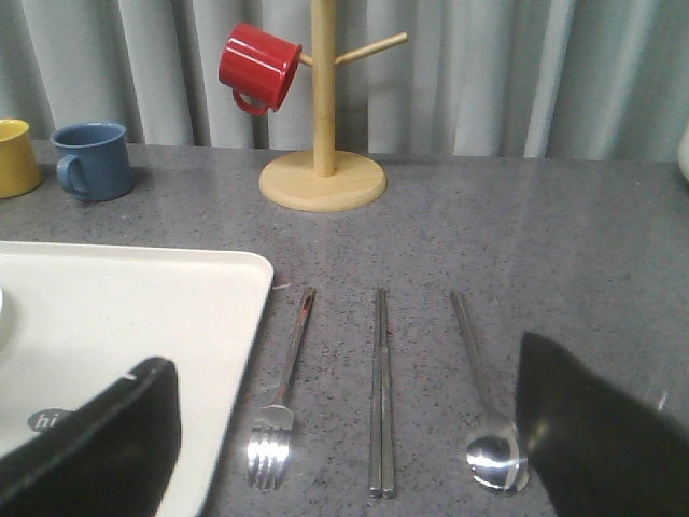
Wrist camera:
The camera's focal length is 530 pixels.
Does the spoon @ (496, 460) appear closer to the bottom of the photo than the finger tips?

yes

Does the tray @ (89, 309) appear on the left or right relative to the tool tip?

left

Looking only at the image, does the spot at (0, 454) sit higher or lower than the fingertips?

lower

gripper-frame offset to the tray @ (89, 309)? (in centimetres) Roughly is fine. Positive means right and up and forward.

(-21, -13, 28)

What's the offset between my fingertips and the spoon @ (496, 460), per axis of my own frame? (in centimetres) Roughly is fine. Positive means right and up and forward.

(9, -16, 15)

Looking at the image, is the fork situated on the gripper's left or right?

left

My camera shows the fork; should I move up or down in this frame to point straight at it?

down

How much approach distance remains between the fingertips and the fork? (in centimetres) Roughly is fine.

17

